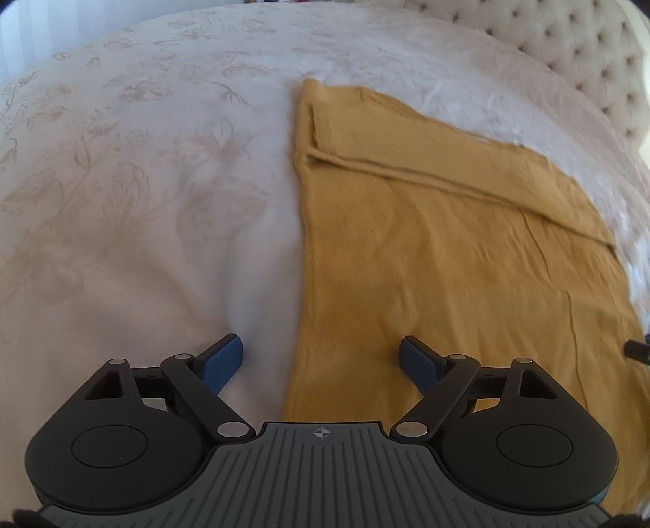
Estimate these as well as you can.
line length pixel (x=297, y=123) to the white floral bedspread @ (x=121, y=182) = 14.8 centimeters
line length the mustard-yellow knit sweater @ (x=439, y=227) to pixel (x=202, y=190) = 15.1 centimeters
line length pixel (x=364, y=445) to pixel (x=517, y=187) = 29.5 centimeters
